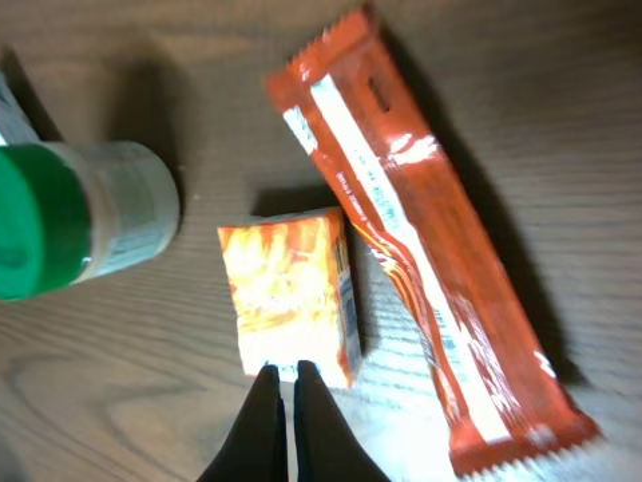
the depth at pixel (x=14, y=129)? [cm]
25 centimetres
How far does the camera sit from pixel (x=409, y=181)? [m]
0.16 metres
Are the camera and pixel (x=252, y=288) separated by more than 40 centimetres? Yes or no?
No
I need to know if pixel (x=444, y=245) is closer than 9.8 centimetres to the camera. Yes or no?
No
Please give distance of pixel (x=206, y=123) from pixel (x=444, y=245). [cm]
13 centimetres
